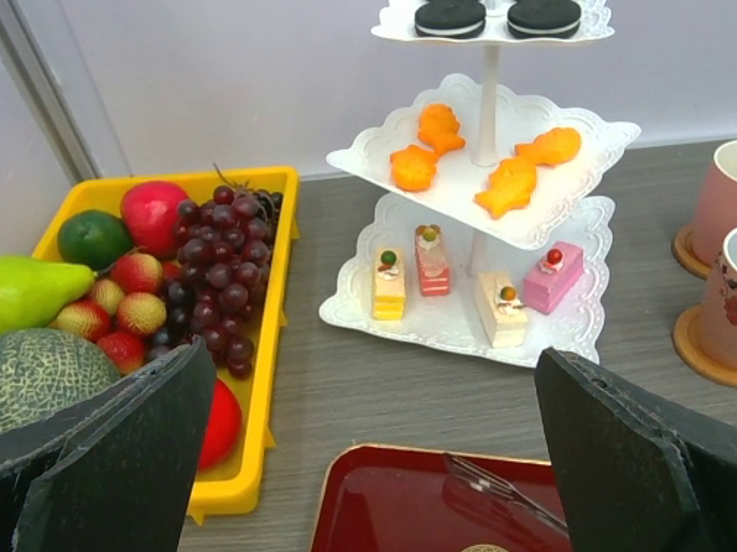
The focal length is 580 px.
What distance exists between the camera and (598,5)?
1.205 ft

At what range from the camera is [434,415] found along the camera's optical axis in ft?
1.517

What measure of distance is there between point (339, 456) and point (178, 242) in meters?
0.256

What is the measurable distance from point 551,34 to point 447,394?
0.281m

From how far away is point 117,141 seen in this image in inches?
27.55

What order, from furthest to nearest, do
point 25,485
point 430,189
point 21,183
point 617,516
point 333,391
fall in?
point 21,183 > point 333,391 > point 430,189 > point 617,516 > point 25,485

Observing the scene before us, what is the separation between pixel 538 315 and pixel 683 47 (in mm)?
393

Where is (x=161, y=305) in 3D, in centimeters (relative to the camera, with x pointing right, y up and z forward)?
(-17.2, -2.5, 48.6)

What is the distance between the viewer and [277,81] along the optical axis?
26.08 inches

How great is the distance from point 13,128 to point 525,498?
599mm

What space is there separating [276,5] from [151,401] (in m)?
0.587

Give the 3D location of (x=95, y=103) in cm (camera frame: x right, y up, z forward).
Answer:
(-30.9, 19.6, 66.7)

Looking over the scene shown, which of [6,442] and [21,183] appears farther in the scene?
[21,183]

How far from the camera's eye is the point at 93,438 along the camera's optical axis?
8.8cm

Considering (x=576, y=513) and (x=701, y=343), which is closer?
(x=576, y=513)

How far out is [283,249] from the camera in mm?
531

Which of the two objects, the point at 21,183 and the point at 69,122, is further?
the point at 69,122

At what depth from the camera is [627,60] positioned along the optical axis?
0.665m

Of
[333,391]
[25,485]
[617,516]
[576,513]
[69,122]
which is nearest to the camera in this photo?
[25,485]

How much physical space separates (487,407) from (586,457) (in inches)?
14.15

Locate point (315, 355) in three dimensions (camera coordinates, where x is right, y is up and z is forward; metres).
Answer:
(-0.047, -0.071, 0.518)

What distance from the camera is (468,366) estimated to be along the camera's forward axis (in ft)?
1.618

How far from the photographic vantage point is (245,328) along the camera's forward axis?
1.659 feet
